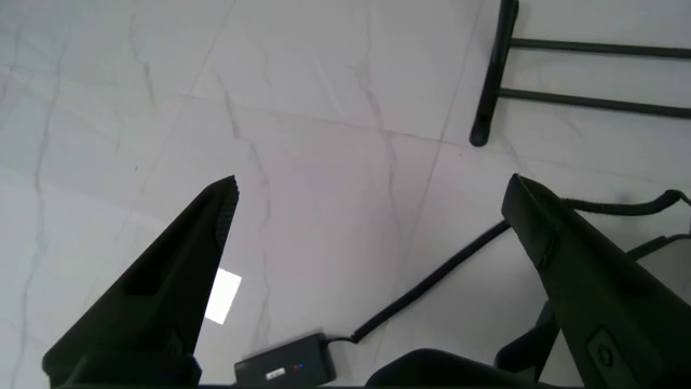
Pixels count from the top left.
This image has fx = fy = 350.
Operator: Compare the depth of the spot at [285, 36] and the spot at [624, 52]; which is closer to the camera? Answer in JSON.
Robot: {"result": "spot at [624, 52]"}
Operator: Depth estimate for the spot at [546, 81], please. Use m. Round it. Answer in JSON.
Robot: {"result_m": 0.80}
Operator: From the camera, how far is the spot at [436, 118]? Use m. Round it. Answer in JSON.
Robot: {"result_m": 0.85}
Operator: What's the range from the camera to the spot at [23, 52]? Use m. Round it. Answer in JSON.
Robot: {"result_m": 1.36}
